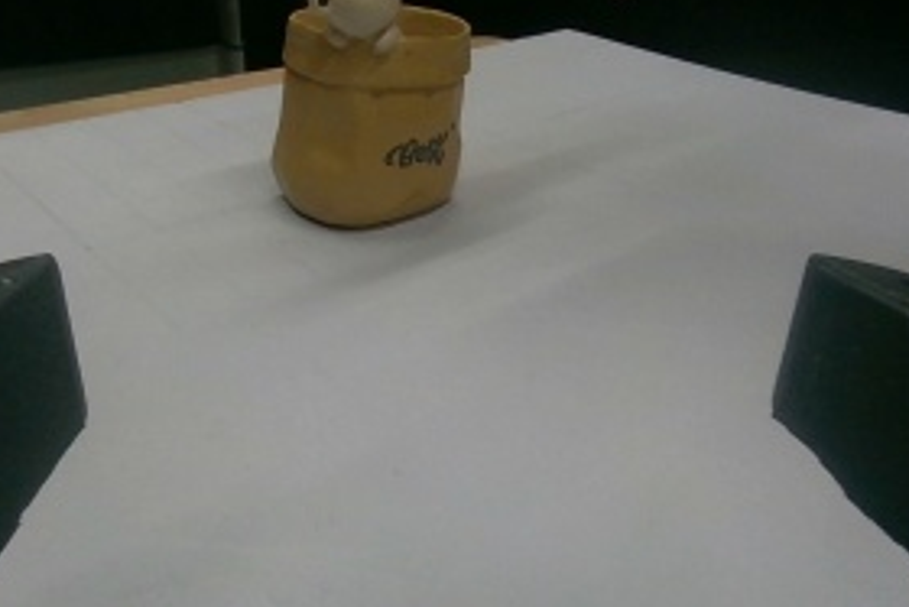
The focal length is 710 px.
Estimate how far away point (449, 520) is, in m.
0.17
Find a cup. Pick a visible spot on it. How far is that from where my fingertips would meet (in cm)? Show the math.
Where the fingertips would meet: at (425, 295), depth ~ 10.8 cm
Cup: at (371, 118), depth ~ 27.4 cm
Ahead = object depth - fingertip depth = 27.4 - 10.8 = 16.6 cm
Right of the fingertips ~ -1.4 cm
Down from the fingertips ~ -7.6 cm
Total distance = sqrt(ahead**2 + right**2 + down**2) = sqrt(16.6**2 + (-1.4)**2 + (-7.6)**2) = 18.3 cm
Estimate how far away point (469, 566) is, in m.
0.16
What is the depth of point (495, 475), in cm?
18.9
